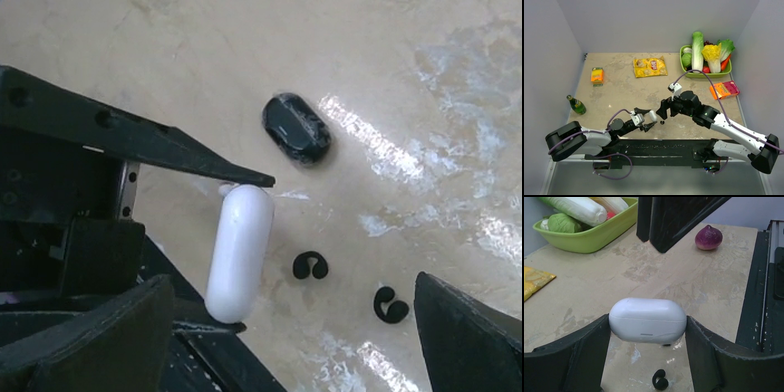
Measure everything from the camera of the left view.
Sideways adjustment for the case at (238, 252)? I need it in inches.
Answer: Left by 1.0 inches
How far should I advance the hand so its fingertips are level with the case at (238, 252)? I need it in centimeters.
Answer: 3.7 centimeters
